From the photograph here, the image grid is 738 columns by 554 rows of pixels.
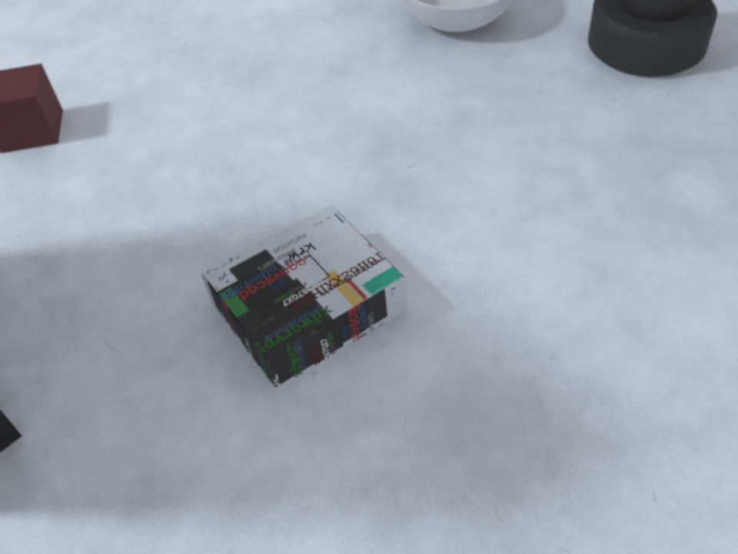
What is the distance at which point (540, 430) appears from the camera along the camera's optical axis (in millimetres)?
367

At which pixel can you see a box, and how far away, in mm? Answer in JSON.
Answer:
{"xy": [305, 294], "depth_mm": 398}

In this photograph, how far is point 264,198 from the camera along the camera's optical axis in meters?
0.490

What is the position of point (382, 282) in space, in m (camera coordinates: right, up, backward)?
(0.007, -0.003, -0.399)

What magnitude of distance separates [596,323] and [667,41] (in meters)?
0.229

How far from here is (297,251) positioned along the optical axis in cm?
41.8

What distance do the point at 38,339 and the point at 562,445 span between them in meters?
0.288

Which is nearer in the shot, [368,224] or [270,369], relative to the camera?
[270,369]

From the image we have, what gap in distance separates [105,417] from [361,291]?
0.479ft

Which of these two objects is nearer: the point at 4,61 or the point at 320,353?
the point at 320,353

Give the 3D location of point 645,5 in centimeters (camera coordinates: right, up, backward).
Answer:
(18.9, 18.5, -52.0)

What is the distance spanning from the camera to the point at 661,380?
0.380m

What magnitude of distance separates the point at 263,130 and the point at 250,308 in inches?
7.31

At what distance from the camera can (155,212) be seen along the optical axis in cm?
48.8

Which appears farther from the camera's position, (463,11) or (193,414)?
(463,11)

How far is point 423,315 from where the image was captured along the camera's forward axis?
0.418 metres

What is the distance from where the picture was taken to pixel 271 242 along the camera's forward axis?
16.70 inches

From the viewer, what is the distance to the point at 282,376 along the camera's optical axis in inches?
15.30
